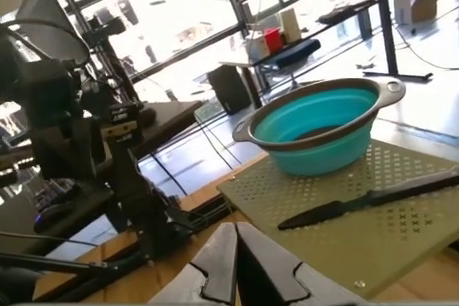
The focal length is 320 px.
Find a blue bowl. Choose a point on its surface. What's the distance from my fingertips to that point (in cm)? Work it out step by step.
Where the fingertips would meet: pixel (239, 232), depth: about 10.9 cm
Blue bowl: pixel (309, 127), depth: about 56.2 cm
Forward = object depth - fingertip depth = 56.2 - 10.9 = 45.3 cm
Right of the fingertips: about 16.6 cm
Down from the fingertips: about -10.6 cm
Straight-line distance = sqrt(forward^2 + right^2 + down^2) = sqrt(45.3^2 + 16.6^2 + (-10.6)^2) = 49.4 cm
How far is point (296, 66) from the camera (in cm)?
308.1
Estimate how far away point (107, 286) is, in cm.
71.2
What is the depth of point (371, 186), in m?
0.402
